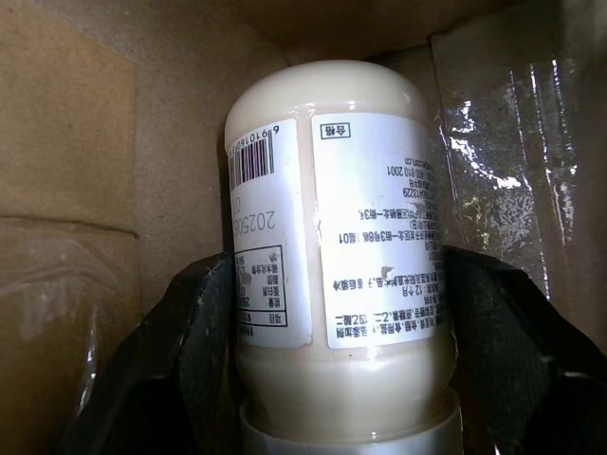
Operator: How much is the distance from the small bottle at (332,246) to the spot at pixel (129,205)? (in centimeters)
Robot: roughly 4.9 cm
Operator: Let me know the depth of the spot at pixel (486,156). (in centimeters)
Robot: roughly 11.6 cm
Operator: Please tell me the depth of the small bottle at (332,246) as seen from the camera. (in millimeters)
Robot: roughly 81 mm
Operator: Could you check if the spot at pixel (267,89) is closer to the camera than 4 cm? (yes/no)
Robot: no
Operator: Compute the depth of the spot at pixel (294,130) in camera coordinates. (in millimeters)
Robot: roughly 86 mm
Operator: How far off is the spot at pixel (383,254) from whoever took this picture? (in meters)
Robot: roughly 0.081 m
